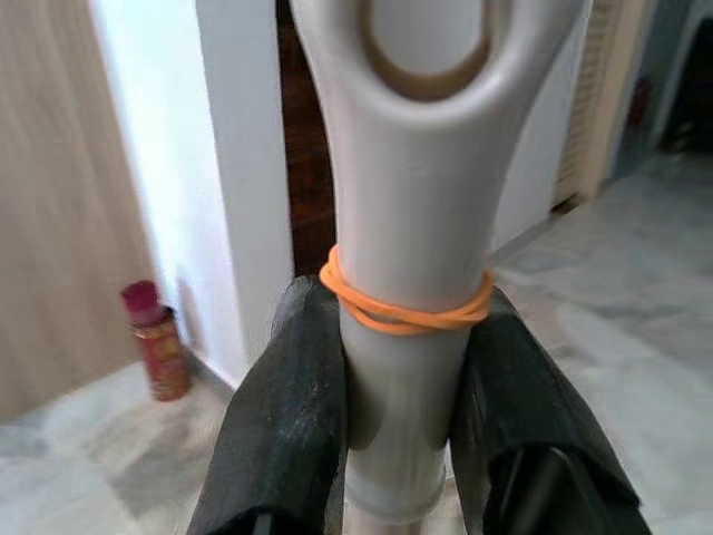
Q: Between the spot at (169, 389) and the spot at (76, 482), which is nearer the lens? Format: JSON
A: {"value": "spot at (76, 482)"}
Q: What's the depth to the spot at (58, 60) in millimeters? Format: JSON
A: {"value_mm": 937}
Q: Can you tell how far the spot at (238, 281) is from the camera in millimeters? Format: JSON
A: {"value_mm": 911}
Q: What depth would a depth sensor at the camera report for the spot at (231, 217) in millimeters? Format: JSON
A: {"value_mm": 851}
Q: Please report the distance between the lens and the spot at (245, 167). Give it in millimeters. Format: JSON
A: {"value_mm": 838}
